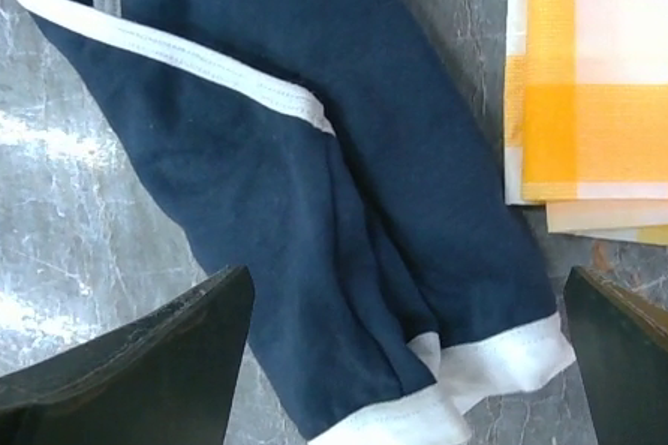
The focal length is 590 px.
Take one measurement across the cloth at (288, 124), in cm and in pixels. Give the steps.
Real size ≈ 9.8 cm
Edge pixels: (161, 208), (423, 36)
Apparent size = sqrt((423 - 161)^2 + (208 - 36)^2) = 313 px
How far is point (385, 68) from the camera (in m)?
0.164
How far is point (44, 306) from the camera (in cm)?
22.1
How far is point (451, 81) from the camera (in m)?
0.166
